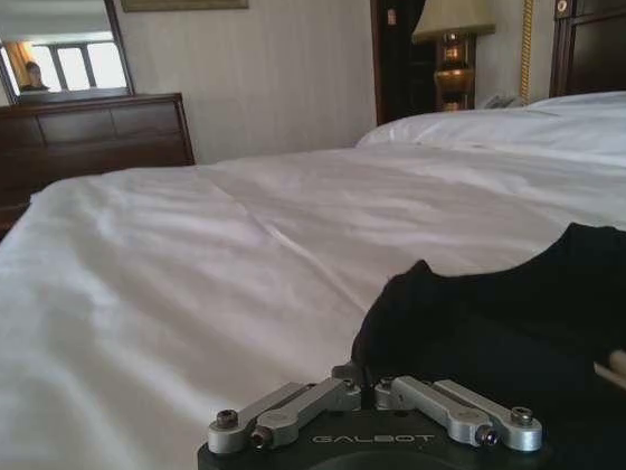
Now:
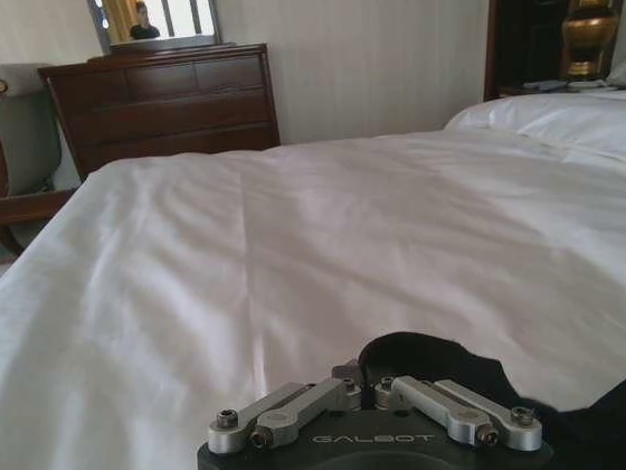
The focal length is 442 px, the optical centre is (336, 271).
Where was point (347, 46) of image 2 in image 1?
[253, 96]
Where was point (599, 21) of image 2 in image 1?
[461, 72]
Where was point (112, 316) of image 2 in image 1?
[143, 240]
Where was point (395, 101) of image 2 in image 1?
[301, 144]
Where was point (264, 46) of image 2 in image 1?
[179, 95]
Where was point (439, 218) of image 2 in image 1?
[372, 179]
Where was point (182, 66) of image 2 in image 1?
[99, 112]
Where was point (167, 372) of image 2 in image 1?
[211, 250]
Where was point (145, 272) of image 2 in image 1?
[155, 220]
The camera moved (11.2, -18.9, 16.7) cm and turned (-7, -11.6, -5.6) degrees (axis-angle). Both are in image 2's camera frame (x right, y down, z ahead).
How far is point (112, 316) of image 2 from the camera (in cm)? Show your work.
Same point in image 1: (143, 240)
Lens distortion: small
Corrected for the turn = (143, 240) rotated by (7, 11.6, 5.6) degrees = (246, 175)
Disparity in y = 175 - 316 = -141 px
Pixels from centre = 175 - 271 = -96 px
Depth = (focal length * move down - pixels from centre * move ahead) / disparity = (442 * (-18.9) - (-96) * 16.7) / (-141) = (-8353.8 - (-1603.2)) / (-141) = -6750.6 / (-141) = 47.9 cm
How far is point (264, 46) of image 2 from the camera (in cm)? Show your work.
Same point in image 1: (179, 95)
Lens distortion: small
Corrected for the turn = (179, 95) rotated by (7, 11.6, 5.6) degrees = (288, 28)
Disparity in x = 288 - 264 = 24 px
Pixels from centre = 288 - 336 = -48 px
Depth = (focal length * move right - pixels from centre * move ahead) / disparity = (442 * 11.2 - (-48) * 16.7) / 24 = (4950.4 - (-801.6)) / 24 = 5752 / 24 = 239.7 cm
